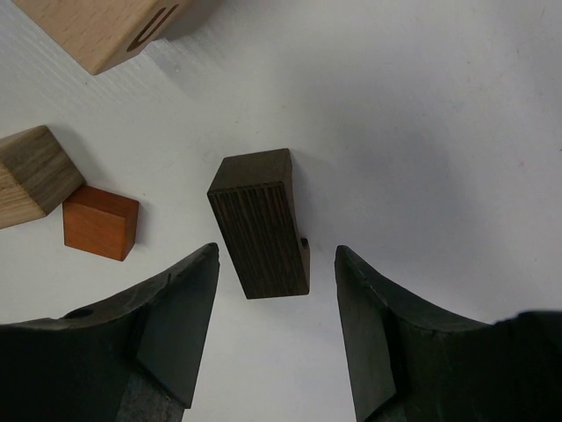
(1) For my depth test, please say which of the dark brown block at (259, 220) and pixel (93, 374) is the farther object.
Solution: The dark brown block at (259, 220) is further.
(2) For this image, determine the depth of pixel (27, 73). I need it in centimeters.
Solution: About 13.5 centimeters.
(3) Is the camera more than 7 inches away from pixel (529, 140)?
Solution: No
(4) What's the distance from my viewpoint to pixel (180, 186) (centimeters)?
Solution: It's about 16.1 centimeters away.
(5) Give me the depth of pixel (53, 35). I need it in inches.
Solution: Pixel (53, 35) sits about 3.3 inches away.
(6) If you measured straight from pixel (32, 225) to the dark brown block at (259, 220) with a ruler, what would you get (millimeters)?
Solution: 133 millimeters or so.
